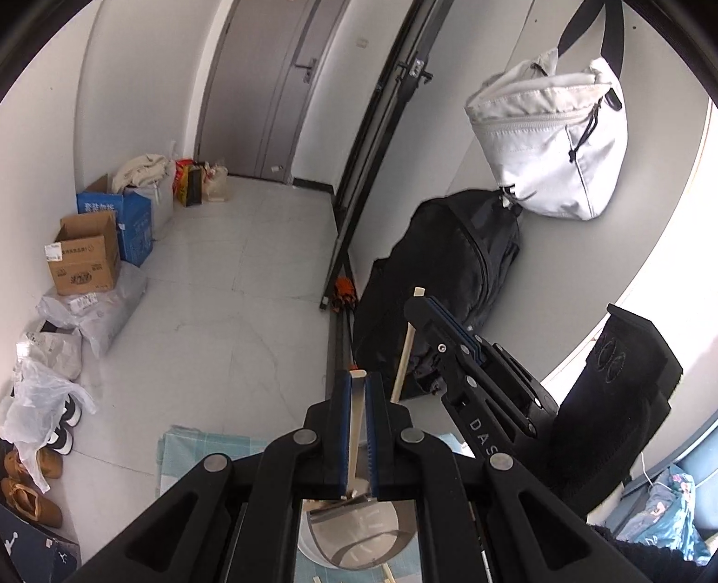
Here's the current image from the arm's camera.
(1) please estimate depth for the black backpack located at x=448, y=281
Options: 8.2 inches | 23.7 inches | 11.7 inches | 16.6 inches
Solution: 16.6 inches
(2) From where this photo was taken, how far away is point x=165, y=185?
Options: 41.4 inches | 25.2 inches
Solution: 41.4 inches
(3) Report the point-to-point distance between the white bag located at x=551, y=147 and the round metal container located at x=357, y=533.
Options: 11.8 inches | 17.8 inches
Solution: 17.8 inches
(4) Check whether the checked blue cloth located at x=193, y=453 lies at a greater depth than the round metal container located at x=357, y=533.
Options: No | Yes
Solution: Yes
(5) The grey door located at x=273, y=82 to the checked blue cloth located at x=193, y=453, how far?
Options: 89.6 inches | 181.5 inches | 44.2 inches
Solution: 89.6 inches
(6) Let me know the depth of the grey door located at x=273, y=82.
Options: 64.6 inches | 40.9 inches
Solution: 64.6 inches
